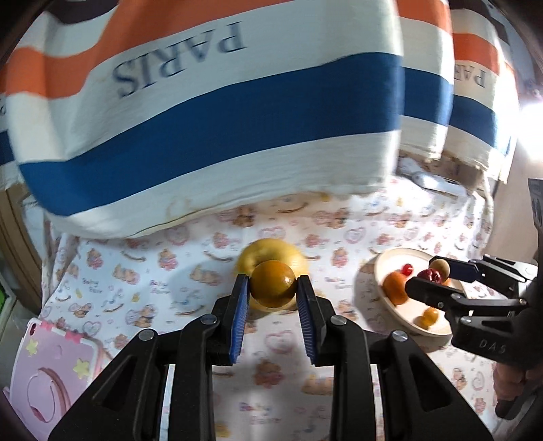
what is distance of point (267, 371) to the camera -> 17.8 cm
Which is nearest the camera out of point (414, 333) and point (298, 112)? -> point (298, 112)
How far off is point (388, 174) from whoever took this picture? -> 14.5 cm
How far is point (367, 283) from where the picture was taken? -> 29.2 cm
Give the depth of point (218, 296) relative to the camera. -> 26.0 cm
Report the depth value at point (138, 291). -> 25.3 cm
